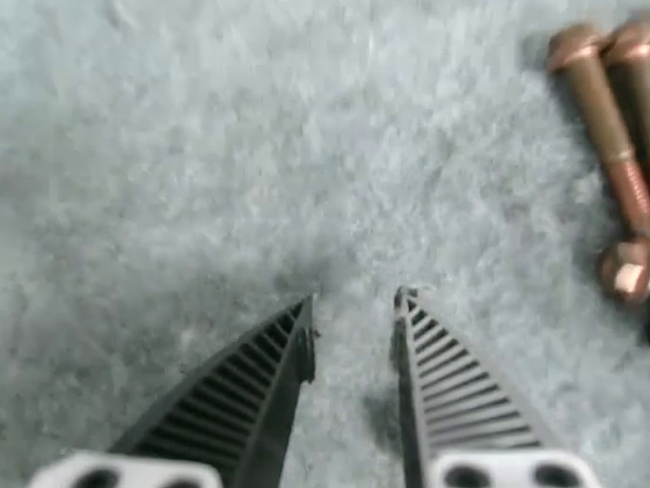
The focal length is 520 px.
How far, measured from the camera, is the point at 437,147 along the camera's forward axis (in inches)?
6.86

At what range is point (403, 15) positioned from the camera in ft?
0.617

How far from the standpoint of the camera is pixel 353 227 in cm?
17.0

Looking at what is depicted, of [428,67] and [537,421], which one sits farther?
[428,67]

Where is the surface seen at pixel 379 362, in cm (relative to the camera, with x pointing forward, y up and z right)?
(15.9, -3.6, 1.7)

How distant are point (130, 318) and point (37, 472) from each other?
53mm

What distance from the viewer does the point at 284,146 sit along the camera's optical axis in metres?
0.180

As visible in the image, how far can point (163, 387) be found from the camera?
0.538ft

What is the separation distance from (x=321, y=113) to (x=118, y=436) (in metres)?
0.123

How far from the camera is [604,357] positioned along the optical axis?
152 mm

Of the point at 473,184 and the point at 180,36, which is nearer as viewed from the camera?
the point at 473,184

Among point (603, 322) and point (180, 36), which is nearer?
point (603, 322)

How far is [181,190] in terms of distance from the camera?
0.181 m

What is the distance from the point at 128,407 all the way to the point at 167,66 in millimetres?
120

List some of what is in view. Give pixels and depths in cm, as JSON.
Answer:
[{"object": "bolts", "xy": [615, 132], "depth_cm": 16.1}]

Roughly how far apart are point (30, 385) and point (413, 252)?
12.9 centimetres

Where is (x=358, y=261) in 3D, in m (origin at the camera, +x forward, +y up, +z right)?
(0.167, -0.006, 0.011)

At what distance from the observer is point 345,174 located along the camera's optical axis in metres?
0.175
